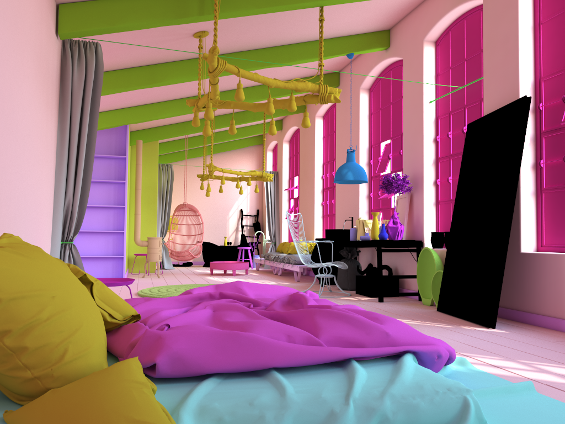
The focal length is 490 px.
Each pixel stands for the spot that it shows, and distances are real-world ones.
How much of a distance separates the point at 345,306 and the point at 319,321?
591 millimetres

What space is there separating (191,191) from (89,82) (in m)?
10.2

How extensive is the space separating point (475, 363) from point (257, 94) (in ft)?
22.9

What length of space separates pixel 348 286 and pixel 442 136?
8.97ft

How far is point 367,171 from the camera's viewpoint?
28.6 feet

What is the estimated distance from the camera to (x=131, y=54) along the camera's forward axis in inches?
242

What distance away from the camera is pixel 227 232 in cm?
1519

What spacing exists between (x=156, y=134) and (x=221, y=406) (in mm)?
9483

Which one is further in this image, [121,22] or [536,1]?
[536,1]

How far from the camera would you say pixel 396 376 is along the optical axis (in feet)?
6.79

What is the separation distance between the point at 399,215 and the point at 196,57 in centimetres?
365

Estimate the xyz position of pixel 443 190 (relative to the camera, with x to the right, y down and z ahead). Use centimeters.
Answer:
(218, -36, 660)

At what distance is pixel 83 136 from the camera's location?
15.5 ft

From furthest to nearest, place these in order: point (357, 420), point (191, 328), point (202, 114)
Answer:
point (202, 114), point (191, 328), point (357, 420)

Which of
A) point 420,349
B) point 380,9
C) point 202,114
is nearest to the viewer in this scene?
point 420,349

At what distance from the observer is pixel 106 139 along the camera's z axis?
936cm

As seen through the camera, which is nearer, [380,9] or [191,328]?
[191,328]

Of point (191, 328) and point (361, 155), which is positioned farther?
point (361, 155)

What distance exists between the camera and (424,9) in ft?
22.2

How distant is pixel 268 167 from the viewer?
15.2 meters

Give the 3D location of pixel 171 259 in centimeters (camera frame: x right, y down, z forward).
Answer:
(-332, 126, 1470)

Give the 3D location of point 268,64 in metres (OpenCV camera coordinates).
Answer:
(-0.20, -2.23, 7.12)

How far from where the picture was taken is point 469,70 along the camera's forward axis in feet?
20.2
